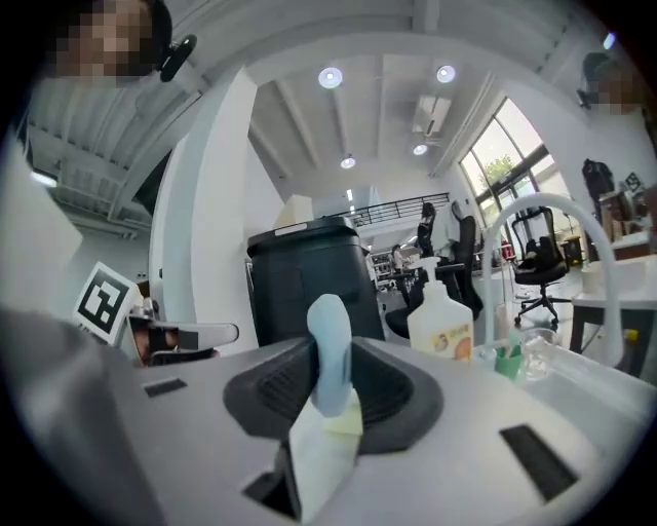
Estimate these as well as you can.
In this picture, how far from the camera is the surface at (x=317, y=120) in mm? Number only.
3930
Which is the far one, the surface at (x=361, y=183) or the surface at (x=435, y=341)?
surface at (x=361, y=183)
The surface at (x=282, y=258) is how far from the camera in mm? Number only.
626
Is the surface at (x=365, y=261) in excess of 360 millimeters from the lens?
Yes.
